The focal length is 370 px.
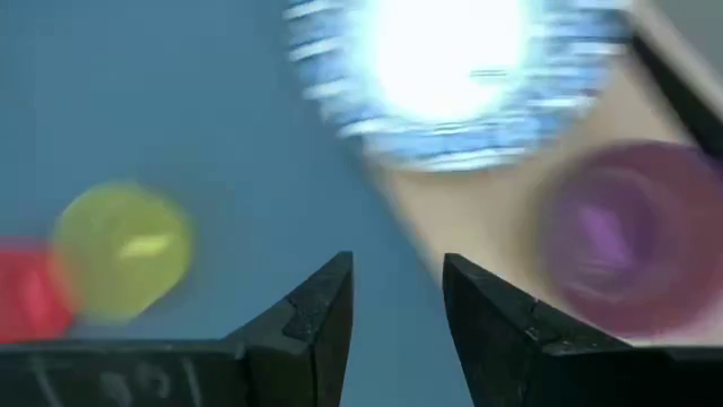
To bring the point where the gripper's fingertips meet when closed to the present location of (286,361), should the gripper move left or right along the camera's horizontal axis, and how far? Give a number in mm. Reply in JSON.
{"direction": "left", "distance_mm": 21}

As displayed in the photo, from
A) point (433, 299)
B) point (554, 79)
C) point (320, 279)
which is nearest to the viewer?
point (320, 279)

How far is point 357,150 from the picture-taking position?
0.323m

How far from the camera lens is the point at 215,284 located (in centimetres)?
33.5

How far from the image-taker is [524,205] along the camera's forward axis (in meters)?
0.253

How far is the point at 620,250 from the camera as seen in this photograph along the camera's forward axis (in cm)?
24.0

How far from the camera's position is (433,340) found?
30.0 centimetres

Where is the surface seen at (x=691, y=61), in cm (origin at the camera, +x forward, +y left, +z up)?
(29.1, -26.3, 11.6)

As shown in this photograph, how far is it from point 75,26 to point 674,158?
554 mm

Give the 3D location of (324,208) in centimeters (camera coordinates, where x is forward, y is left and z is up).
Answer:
(32.4, 3.4, -0.2)

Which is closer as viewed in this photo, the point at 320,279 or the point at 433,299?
the point at 320,279

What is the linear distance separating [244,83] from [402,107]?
0.176m

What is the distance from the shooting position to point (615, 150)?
24.9cm

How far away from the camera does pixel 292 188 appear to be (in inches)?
13.02

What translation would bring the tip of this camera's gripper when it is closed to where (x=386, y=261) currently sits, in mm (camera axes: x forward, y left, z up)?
(202, -9, -28)

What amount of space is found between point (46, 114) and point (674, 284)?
0.575 metres

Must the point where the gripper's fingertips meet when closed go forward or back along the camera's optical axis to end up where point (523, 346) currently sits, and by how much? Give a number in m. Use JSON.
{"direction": "back", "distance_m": 0.048}

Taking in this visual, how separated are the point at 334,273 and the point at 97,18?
44.7cm

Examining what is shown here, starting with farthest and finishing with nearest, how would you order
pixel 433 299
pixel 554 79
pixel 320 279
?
1. pixel 433 299
2. pixel 554 79
3. pixel 320 279

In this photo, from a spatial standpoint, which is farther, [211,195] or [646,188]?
[211,195]

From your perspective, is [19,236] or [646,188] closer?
[646,188]

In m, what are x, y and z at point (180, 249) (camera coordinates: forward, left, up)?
(0.342, 0.171, -0.040)

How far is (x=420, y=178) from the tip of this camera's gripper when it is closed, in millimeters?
166

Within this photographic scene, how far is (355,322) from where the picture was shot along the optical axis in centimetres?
31.2

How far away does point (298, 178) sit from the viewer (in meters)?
0.330

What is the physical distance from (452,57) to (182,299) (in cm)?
30.9

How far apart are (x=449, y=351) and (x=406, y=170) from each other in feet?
0.497
